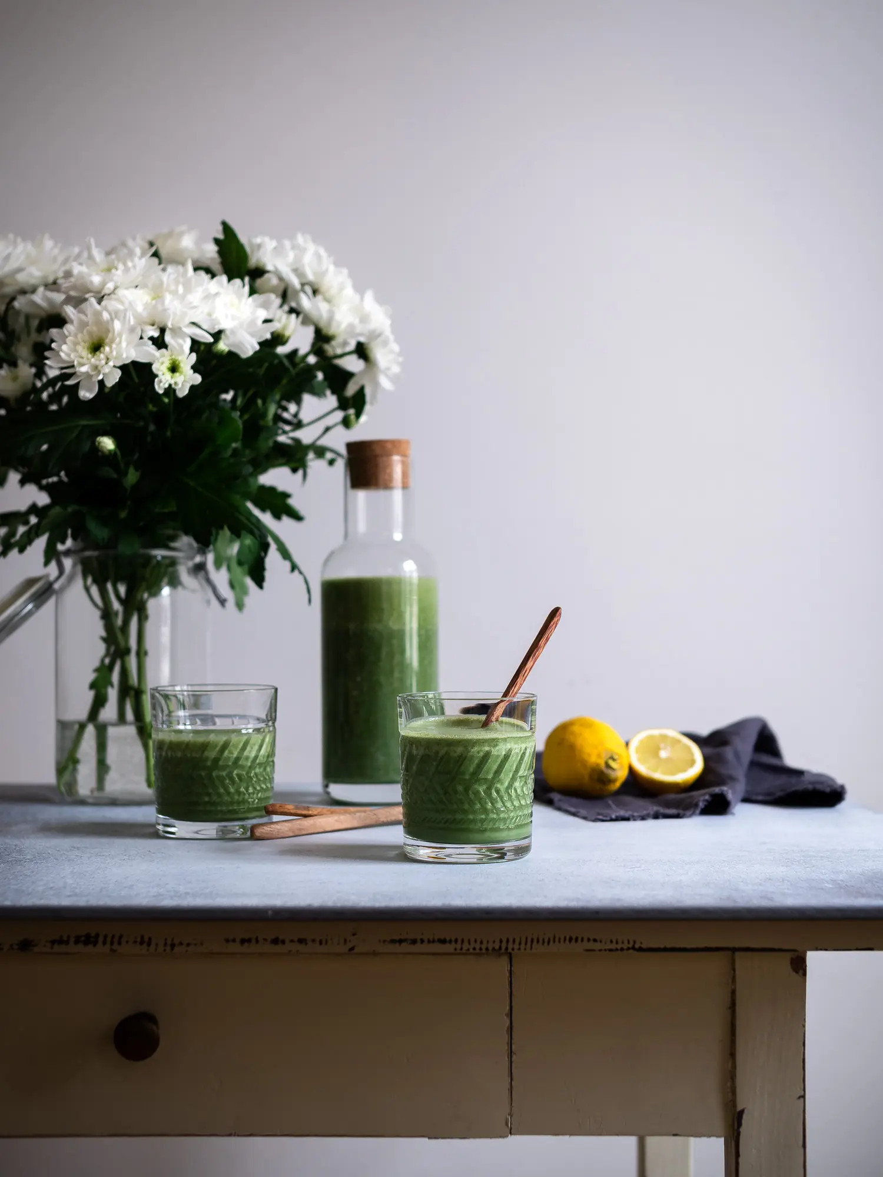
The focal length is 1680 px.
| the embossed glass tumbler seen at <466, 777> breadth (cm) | 7.5 |
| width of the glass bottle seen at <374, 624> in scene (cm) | 7.7 |
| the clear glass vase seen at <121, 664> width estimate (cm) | 10.4 |
